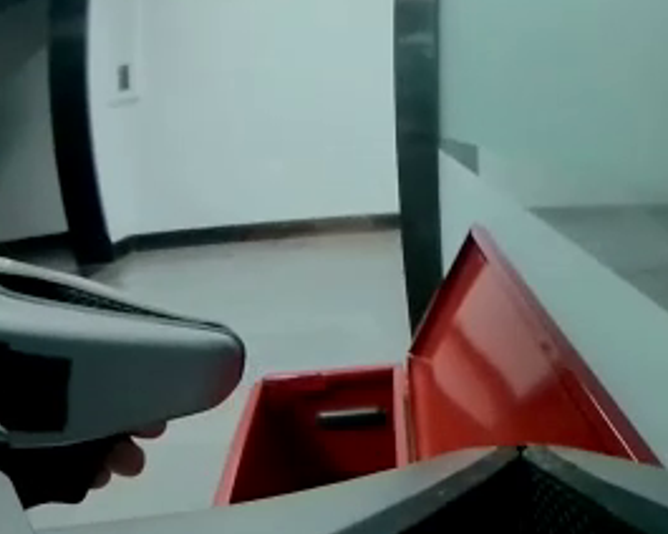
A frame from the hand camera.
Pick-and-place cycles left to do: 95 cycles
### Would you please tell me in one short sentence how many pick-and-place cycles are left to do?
There are 95 cycles left to do.

### Could you tell me how far apart the box located at [318, 426] and pixel [195, 263] really are? Tell me briefly.
~279 cm

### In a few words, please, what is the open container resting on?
On the floor

### what is distance of the box located at [318, 426] to the camera
Tell me briefly.
Its depth is about 48 cm.

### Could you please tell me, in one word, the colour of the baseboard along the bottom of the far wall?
Black

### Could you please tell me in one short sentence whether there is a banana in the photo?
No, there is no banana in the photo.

